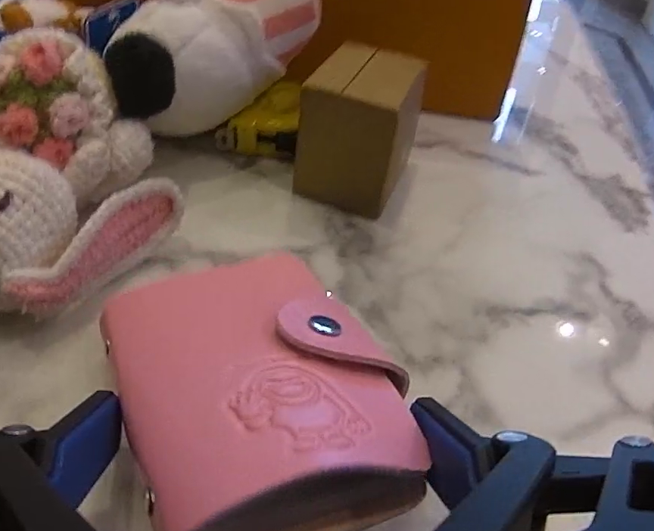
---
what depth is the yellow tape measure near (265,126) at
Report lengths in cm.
~27.1 centimetres
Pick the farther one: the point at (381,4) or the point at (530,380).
the point at (381,4)
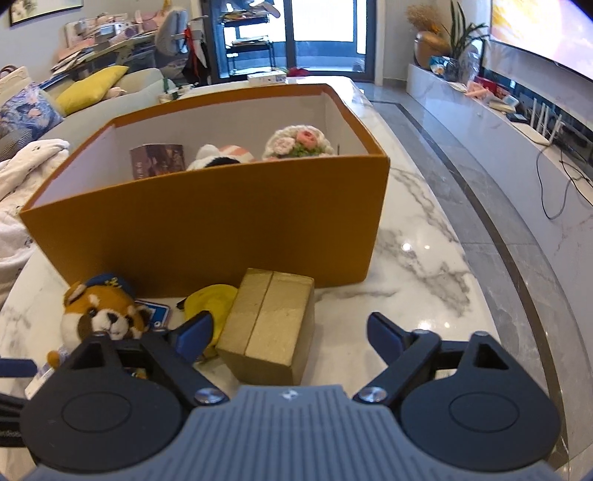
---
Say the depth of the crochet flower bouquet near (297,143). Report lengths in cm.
~21.1 centimetres
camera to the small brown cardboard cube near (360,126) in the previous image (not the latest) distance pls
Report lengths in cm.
~23.0 centimetres
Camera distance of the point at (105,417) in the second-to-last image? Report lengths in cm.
~11.4 centimetres
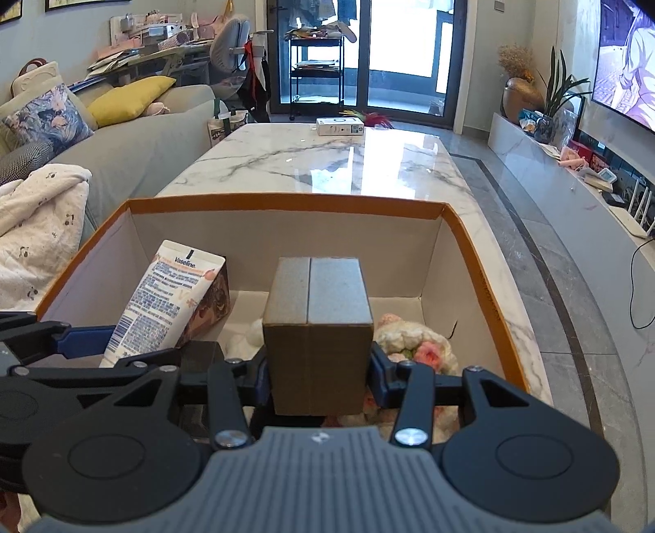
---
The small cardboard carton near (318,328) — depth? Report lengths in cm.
~10.2 centimetres
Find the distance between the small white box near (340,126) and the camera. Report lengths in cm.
~70.8 centimetres
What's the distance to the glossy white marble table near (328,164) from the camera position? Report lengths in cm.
~57.6 centimetres
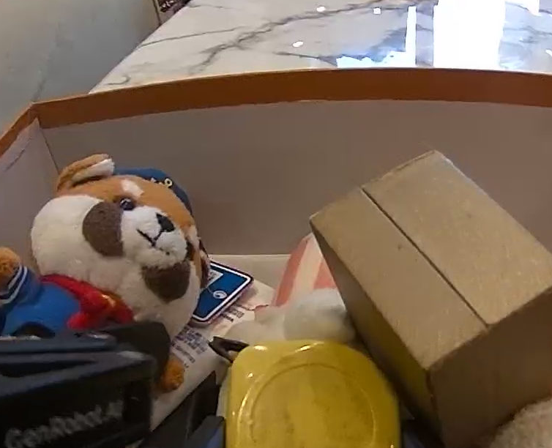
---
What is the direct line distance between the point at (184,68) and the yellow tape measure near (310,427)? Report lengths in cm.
~50.3 centimetres
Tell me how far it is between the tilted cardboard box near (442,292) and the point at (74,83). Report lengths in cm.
~113.1 centimetres
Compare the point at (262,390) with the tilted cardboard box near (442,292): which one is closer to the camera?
the tilted cardboard box near (442,292)
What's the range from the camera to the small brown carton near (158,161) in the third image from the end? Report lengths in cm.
~28.1 centimetres
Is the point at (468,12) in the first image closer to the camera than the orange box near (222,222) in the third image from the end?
no
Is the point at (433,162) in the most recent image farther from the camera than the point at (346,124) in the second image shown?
no
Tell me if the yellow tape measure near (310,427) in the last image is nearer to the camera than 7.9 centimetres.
no
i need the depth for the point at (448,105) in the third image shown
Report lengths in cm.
~226.4 centimetres
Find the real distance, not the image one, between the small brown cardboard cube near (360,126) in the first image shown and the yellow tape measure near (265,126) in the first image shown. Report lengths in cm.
~6.1 centimetres
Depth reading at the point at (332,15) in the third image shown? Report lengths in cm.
~230.3 centimetres
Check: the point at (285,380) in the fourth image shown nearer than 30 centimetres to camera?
yes
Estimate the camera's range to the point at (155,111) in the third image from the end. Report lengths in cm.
~29.5 centimetres
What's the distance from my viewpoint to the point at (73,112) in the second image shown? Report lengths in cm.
~102.9 centimetres
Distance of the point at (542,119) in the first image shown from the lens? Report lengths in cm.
~36.1 centimetres
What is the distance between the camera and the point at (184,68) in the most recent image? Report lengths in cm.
~56.7 centimetres
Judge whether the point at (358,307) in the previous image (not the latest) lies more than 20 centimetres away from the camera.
no
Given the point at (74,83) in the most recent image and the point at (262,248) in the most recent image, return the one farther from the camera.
the point at (74,83) in the most recent image
